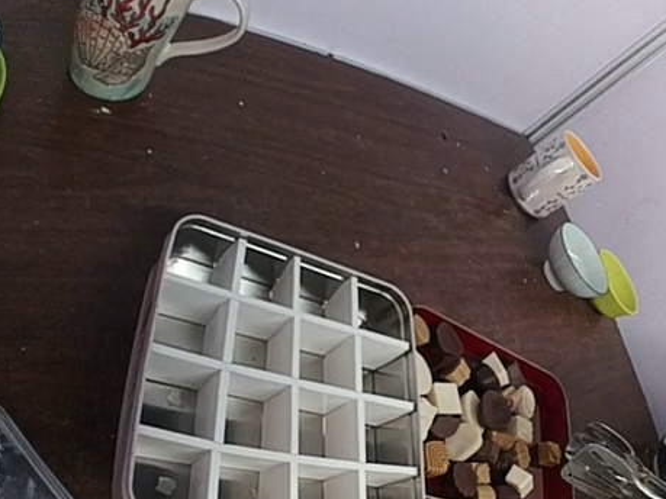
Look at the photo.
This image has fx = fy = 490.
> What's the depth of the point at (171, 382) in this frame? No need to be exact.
28 centimeters.
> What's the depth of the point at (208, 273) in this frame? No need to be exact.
34 centimeters.
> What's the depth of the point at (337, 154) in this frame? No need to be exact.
50 centimeters.
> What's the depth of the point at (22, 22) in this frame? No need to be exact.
36 centimeters.
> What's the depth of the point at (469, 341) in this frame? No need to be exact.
44 centimeters.
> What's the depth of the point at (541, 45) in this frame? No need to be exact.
70 centimeters.
